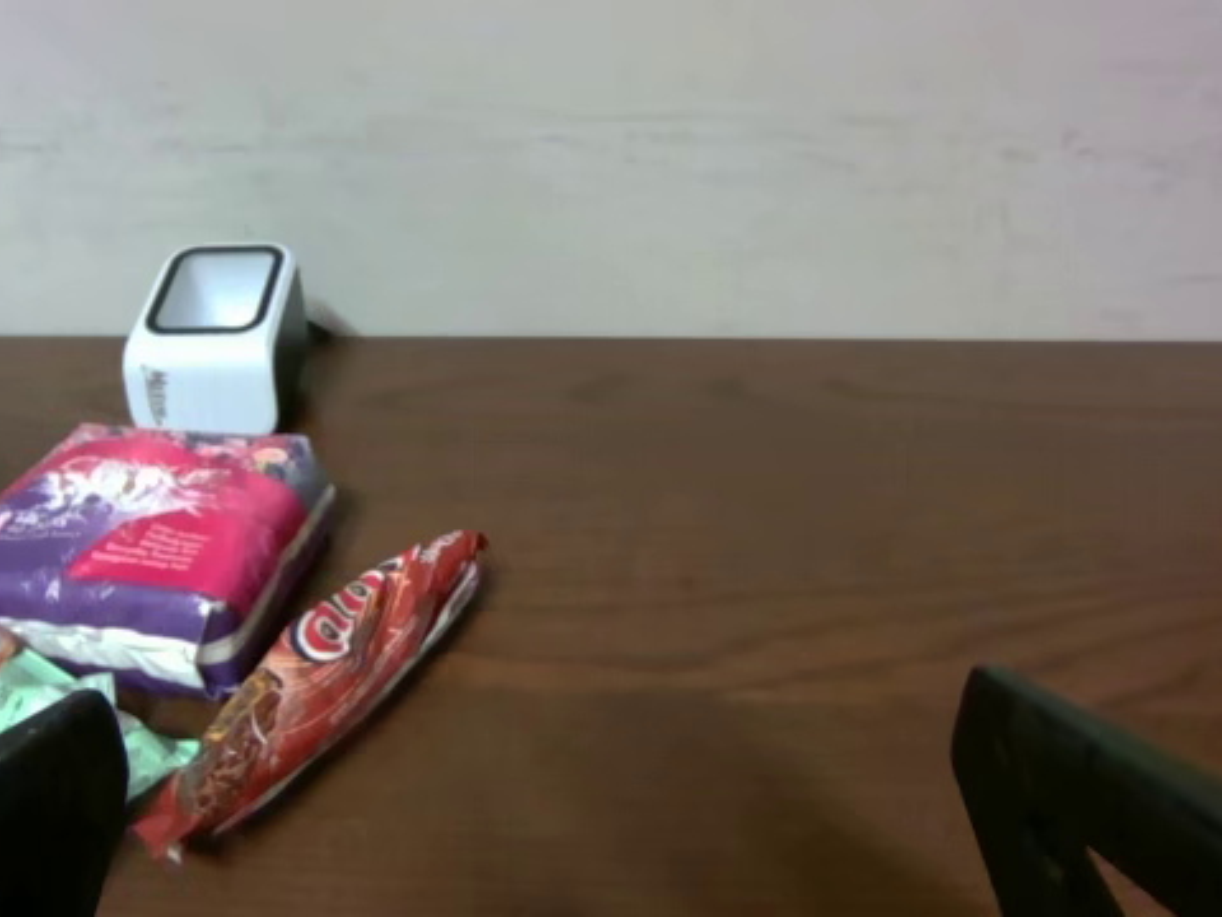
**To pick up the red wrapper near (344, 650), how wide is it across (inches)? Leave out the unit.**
1.5

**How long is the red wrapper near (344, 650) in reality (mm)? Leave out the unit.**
157

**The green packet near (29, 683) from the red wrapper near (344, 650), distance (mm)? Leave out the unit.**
108

